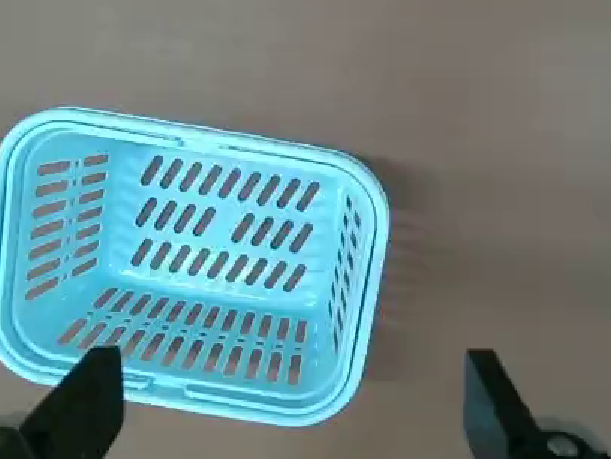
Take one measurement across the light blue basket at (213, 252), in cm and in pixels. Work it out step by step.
Real size ~ 23.5 cm
Edges: (157, 403), (203, 128)
Size in pixels = sqrt((203 - 157)**2 + (403 - 128)**2) = 279 px
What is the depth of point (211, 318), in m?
0.613
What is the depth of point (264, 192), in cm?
64.3
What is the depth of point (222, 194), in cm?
64.5
